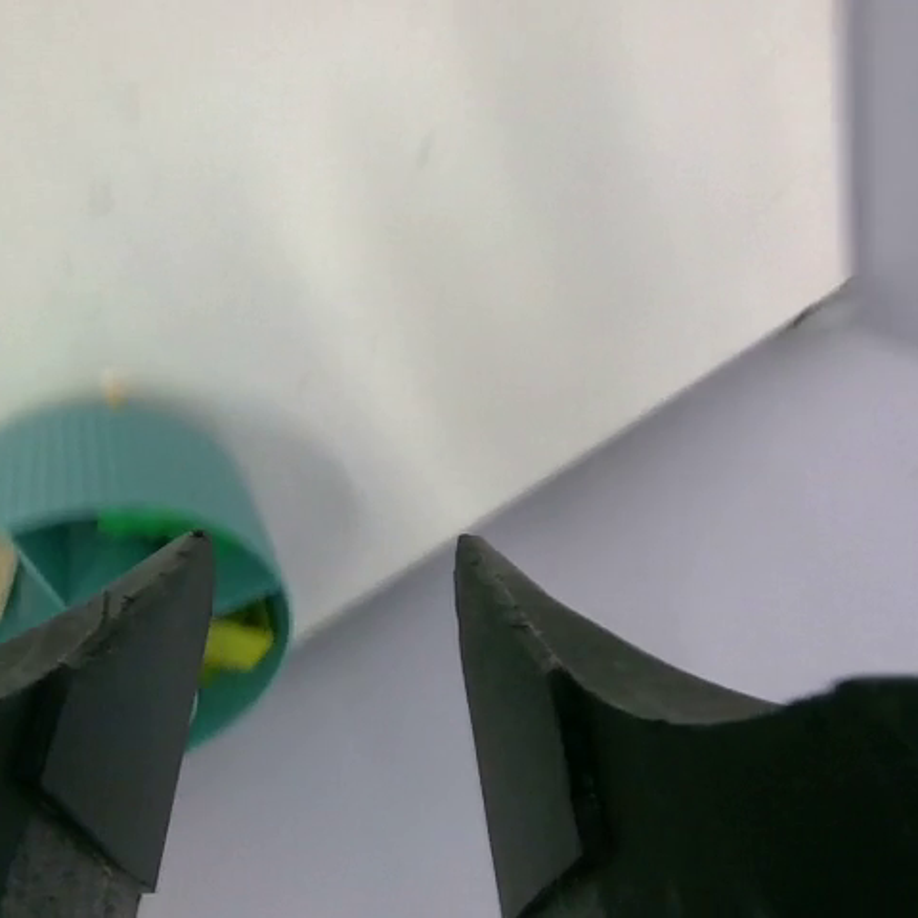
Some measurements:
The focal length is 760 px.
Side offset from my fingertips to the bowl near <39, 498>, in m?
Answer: left: 0.113
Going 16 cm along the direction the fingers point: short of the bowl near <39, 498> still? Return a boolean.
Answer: false
